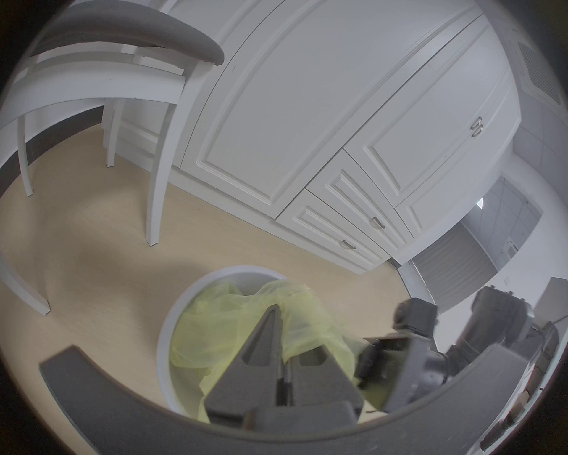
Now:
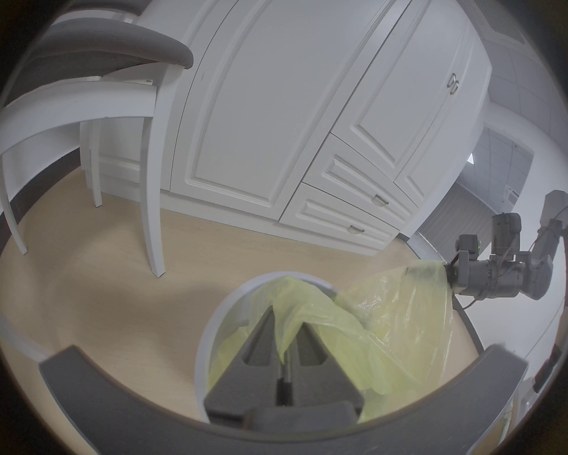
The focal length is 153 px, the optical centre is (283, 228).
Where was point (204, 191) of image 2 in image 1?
[212, 176]
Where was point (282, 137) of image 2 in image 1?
[295, 143]
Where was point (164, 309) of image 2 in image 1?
[149, 276]
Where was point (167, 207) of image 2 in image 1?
[174, 183]
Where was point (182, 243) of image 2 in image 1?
[180, 219]
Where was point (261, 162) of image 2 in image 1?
[271, 161]
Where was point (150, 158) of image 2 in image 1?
[167, 140]
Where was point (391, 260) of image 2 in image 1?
[377, 283]
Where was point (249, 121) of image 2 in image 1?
[267, 120]
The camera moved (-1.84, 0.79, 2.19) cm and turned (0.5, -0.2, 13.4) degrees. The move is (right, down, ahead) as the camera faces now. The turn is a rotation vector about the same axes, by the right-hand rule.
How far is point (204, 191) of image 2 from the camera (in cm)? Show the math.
Same point in image 1: (212, 176)
Lens distortion: too large to triangulate
Depth ≈ 45.5 cm
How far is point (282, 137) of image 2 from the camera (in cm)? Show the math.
Same point in image 1: (295, 143)
Lens distortion: too large to triangulate
Depth ≈ 40.0 cm
